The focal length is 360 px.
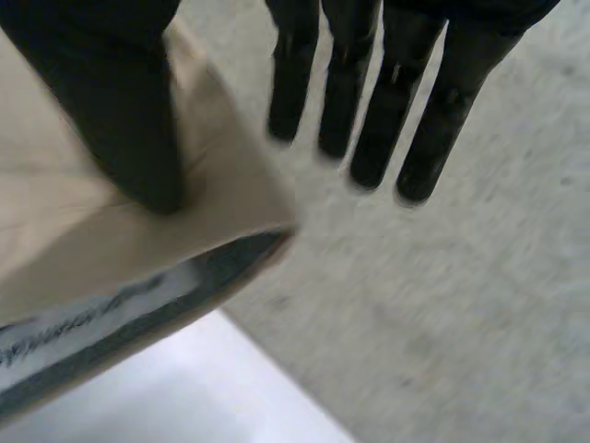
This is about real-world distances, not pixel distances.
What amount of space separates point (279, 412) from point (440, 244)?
0.297 metres

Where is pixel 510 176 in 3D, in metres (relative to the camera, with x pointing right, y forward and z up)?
(0.290, 0.479, 0.055)

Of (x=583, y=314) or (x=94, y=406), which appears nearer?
(x=94, y=406)

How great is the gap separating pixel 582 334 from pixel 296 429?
1.209ft

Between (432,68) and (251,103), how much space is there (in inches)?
10.76

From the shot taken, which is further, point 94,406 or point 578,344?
point 578,344

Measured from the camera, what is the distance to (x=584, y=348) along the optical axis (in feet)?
1.449

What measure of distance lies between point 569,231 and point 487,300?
13.4 centimetres

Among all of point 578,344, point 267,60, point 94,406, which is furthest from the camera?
point 267,60

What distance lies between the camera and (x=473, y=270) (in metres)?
0.479

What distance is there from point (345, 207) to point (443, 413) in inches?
11.93

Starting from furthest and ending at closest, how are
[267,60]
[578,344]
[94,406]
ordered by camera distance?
[267,60]
[578,344]
[94,406]

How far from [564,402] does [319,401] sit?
11.99 inches

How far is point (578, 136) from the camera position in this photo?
464mm

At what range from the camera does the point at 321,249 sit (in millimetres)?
528

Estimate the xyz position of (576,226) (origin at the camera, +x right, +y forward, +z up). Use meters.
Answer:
(0.361, 0.455, -0.010)

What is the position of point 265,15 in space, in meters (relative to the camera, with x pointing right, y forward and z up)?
(-0.041, 0.581, 0.327)

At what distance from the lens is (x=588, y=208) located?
0.454m

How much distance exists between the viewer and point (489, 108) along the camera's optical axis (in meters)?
0.492

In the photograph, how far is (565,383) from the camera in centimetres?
44.3

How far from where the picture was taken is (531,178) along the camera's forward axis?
472 mm

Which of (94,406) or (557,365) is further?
(557,365)

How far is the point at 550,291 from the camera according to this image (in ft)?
1.494
